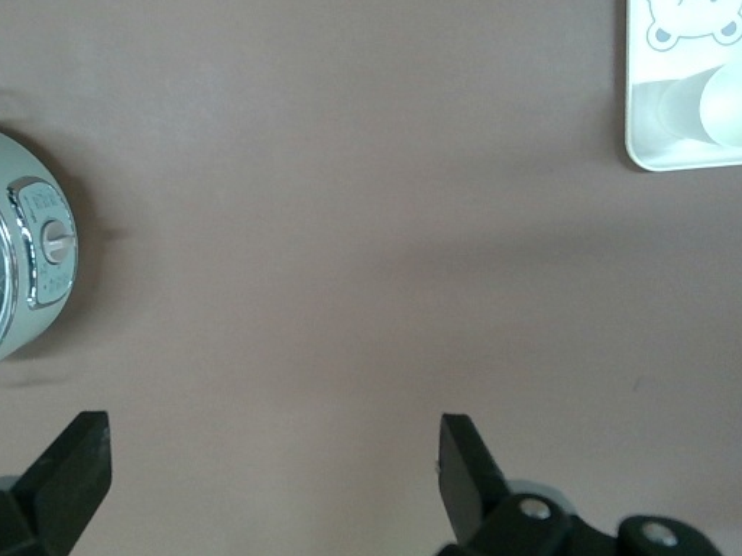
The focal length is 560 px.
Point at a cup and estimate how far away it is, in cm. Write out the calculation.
Position in the image: (738, 106)
Edges: (713, 70), (713, 144)
Size in the image = 144 − 70 = 74 px
True size ≈ 6.5 cm
Depth = focal length × true size ÷ size in the image = 560 × 6.5 ÷ 74 = 49.2 cm
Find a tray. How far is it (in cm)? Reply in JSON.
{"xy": [635, 51], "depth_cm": 54.7}
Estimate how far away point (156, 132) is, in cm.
58.2
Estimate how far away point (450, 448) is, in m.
0.137
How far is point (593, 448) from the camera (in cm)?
62.4
